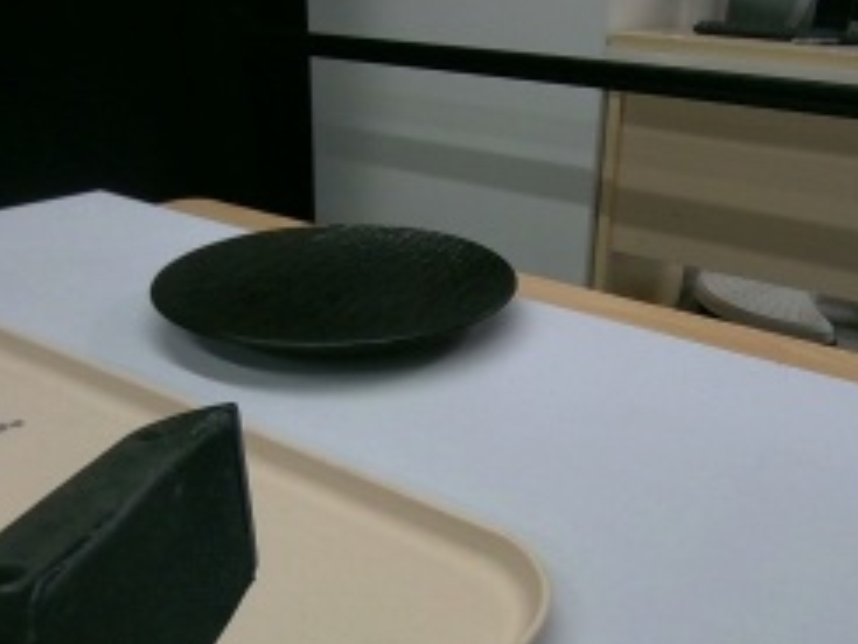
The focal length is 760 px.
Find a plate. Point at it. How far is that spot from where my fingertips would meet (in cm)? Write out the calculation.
Where the fingertips would meet: at (594, 428), depth ≈ 11.2 cm
Plate: at (330, 288), depth ≈ 47.0 cm
Ahead = object depth − fingertip depth = 47.0 − 11.2 = 35.8 cm
Right of the fingertips ≈ -13.4 cm
Down from the fingertips ≈ -6.5 cm
Straight-line distance = √(ahead² + right² + down²) = √(35.8² + (-13.4)² + (-6.5)²) = 38.8 cm
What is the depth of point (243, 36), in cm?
151.8
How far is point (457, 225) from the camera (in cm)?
172.5
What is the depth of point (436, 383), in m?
0.39
